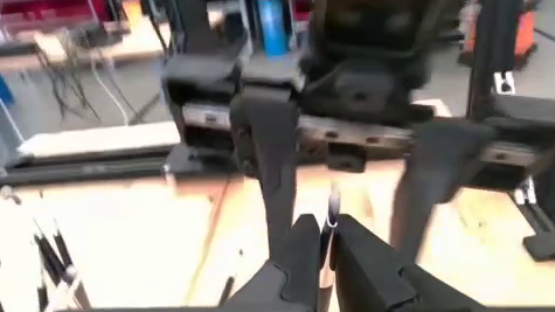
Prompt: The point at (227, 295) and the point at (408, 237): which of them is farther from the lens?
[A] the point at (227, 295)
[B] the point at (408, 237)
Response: A

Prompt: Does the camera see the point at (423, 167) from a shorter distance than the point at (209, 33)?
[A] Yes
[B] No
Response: A

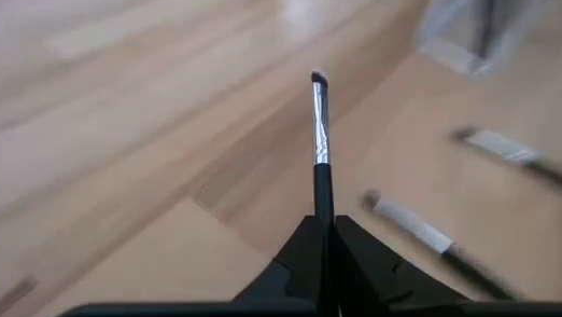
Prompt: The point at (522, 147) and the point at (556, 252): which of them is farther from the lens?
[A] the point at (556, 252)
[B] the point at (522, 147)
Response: B

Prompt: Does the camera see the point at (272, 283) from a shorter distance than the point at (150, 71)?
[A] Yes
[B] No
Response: A

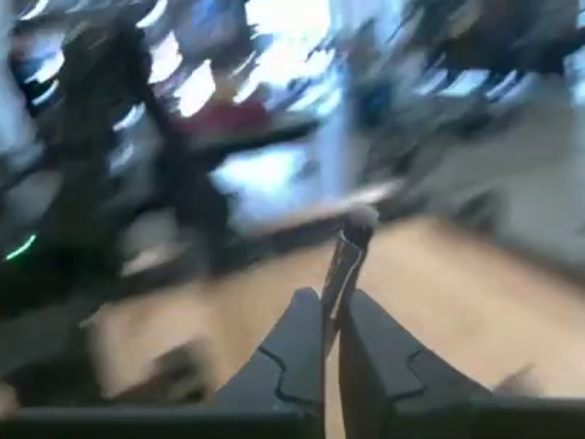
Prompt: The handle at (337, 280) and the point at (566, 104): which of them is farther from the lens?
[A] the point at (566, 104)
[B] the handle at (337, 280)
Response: A

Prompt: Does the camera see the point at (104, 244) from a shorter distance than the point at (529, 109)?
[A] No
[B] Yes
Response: B

